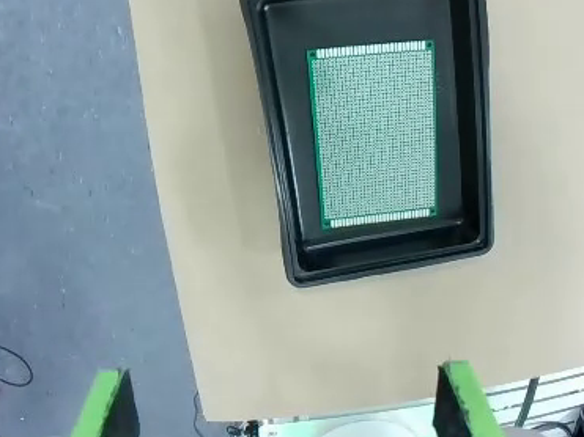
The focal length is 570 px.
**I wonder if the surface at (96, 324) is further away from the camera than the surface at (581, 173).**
Yes.

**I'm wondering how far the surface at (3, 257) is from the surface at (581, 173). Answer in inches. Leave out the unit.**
53.1

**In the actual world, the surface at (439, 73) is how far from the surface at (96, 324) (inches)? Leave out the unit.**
51.1

